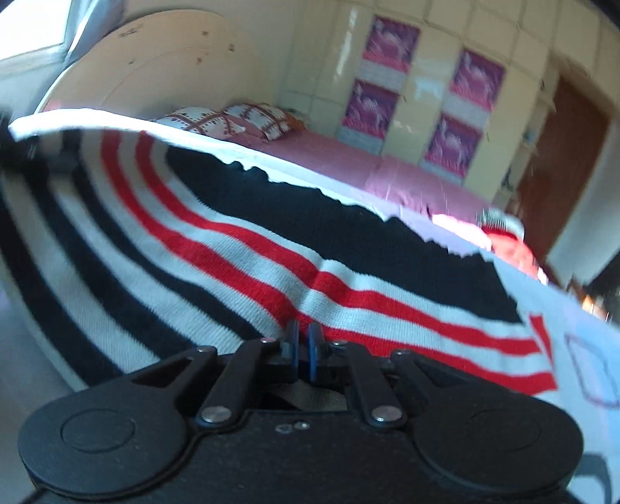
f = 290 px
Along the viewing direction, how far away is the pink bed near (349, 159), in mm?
1533 millimetres

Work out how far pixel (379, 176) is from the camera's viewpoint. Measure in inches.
51.6 inches

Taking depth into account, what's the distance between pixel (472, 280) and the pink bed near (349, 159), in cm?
144.0 centimetres

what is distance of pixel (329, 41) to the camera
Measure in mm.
1841 millimetres

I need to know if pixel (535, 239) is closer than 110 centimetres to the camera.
no

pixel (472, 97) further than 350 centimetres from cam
no

